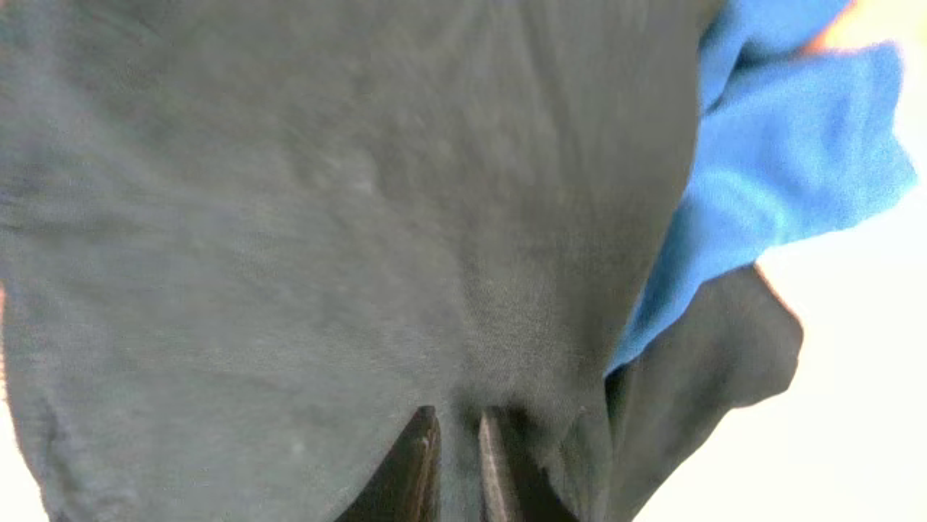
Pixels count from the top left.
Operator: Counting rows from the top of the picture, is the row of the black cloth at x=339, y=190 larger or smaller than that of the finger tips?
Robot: smaller
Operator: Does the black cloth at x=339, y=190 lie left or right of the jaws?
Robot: left
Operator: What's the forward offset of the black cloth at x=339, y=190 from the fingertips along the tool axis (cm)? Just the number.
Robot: 14.9
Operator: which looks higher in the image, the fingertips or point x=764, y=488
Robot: the fingertips
